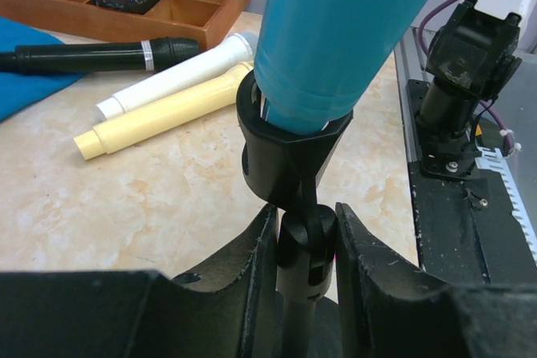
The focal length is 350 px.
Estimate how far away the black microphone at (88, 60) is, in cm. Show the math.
True size ≈ 3.2 cm
Edges: (88, 44), (89, 72)
Size in pixels = √((89 - 88)² + (72 - 44)²) = 28 px
Depth = focal length × true size / size in pixels = 350 × 3.2 / 28 = 40.0 cm
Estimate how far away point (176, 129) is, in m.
0.396
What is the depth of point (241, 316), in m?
0.054
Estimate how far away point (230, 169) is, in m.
0.368
